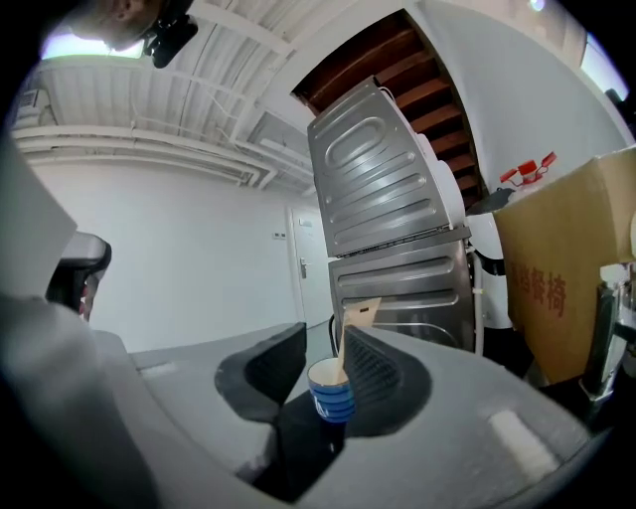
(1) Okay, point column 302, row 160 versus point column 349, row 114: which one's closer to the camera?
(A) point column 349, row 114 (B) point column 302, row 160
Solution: A
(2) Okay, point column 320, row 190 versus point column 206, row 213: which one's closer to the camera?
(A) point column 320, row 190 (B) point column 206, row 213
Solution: A
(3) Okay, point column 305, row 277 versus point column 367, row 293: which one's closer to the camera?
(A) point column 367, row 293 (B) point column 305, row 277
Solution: A
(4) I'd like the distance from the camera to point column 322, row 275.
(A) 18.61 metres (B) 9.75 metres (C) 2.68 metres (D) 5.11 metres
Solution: C
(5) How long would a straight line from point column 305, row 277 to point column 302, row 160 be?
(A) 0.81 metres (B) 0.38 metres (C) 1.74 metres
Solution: C
